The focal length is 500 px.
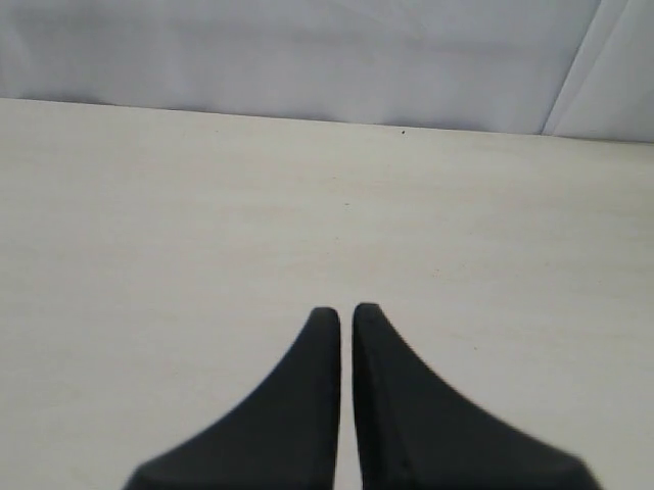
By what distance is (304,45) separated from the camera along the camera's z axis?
68.0 centimetres

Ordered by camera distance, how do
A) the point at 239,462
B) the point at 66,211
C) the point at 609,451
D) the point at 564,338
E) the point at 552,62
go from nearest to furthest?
the point at 239,462, the point at 609,451, the point at 564,338, the point at 66,211, the point at 552,62

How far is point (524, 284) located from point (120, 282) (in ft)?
1.147

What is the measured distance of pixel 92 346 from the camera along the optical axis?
35.7 cm

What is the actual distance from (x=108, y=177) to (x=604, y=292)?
0.508 meters

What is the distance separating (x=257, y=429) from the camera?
7.0cm

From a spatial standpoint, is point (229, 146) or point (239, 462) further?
point (229, 146)

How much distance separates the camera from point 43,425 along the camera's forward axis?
0.305 m

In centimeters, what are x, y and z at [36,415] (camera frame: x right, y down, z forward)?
(-17.6, 11.6, 30.9)

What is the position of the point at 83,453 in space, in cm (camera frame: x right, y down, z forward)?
(-13.9, 13.1, 29.2)

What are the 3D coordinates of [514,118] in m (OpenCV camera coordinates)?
(0.276, -0.156, 0.740)

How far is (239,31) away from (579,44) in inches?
17.68

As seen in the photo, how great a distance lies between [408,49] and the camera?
2.234 feet

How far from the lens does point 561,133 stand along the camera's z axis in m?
0.751

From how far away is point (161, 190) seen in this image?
0.539 metres

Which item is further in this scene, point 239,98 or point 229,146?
point 239,98

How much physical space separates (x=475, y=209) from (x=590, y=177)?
0.662ft

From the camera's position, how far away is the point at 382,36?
0.671 metres

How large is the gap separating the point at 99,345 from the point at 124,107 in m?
0.456

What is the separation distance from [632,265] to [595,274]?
47mm

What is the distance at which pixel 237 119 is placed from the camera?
71.6cm

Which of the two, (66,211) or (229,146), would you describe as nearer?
(66,211)

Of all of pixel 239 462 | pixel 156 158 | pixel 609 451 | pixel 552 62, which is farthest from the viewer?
pixel 552 62
